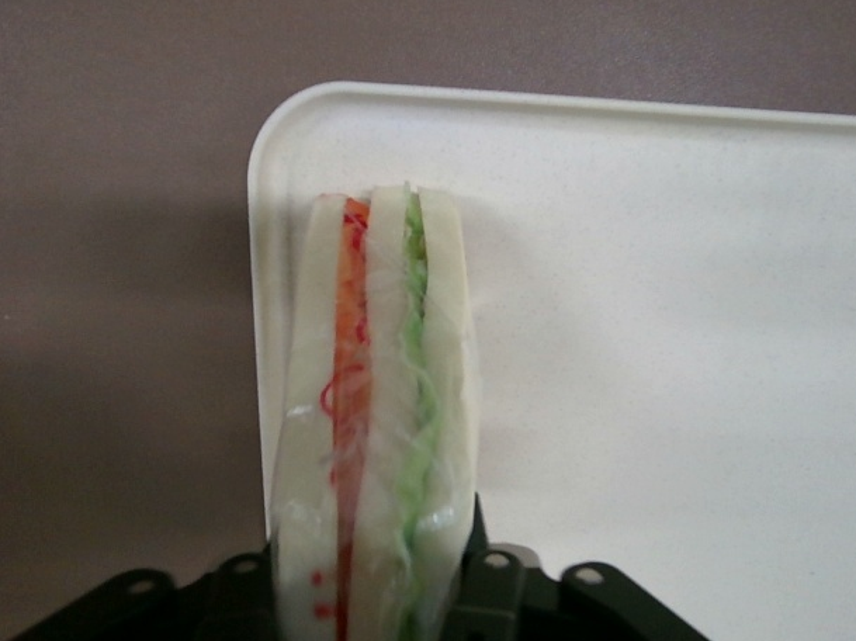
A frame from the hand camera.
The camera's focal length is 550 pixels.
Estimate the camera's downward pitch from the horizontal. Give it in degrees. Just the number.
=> 75
